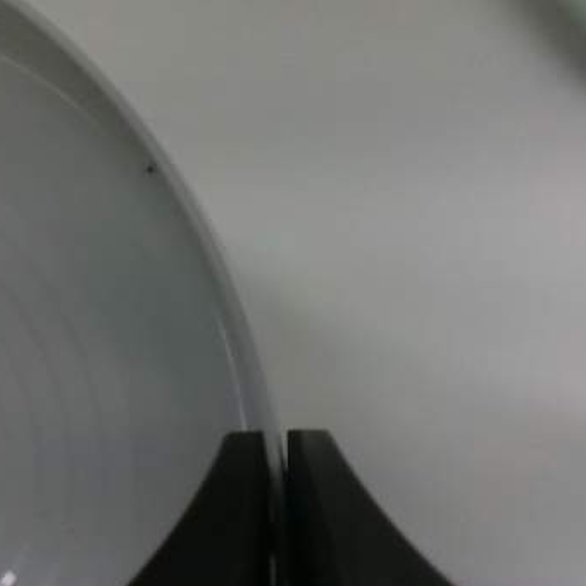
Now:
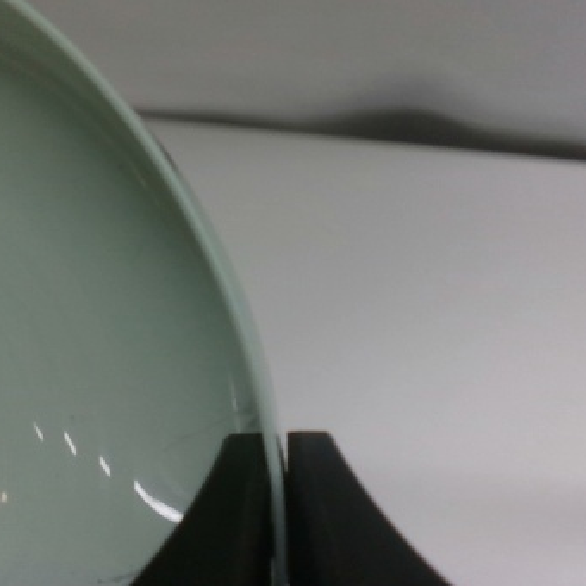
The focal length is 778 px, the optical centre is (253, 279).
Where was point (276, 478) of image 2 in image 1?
on the gripper
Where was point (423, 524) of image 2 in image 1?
out of view
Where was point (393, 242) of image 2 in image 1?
out of view
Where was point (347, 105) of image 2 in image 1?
out of view
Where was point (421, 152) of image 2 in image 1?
out of view
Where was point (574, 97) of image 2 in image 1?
out of view
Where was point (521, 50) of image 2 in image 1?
out of view
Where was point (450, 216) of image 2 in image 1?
out of view
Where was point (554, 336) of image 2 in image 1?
out of view
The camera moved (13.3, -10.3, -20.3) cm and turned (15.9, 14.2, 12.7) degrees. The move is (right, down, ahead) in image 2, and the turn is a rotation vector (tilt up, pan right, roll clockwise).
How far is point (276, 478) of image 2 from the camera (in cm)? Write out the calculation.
Same point in image 1: it moves with the camera, so can't triangulate
Depth ≈ 9.8 cm
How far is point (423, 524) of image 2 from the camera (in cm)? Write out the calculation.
Same point in image 1: out of view, so can't triangulate
Depth ≈ 41.4 cm
